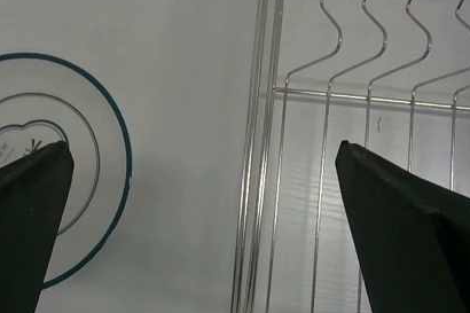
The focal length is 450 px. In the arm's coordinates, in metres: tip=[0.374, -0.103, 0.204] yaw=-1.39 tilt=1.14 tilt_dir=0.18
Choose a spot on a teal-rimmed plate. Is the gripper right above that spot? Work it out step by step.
Teal-rimmed plate: pixel (15, 102)
Spot straight below the gripper: (217, 191)
Offset right in the picture ≈ -0.163 m
Offset up in the picture ≈ 0.072 m
Picture right, in the arm's axes = (cos(yaw), sin(yaw)) = (cos(-1.39), sin(-1.39)) = (0.180, -0.984)
Picture up, in the arm's axes = (-sin(yaw), cos(yaw)) = (0.984, 0.180)
Move = offset right * picture right + offset up * picture up = -0.163 * (0.180, -0.984) + 0.072 * (0.984, 0.180) = (0.042, 0.173) m
Goal = tip + move = (0.374, -0.103) + (0.042, 0.173) = (0.416, 0.070) m
Length of the move = sqrt(0.042^2 + 0.173^2) = 0.178 m
Lined up (within 0.02 m)? 0.178 >= 0.02, so no
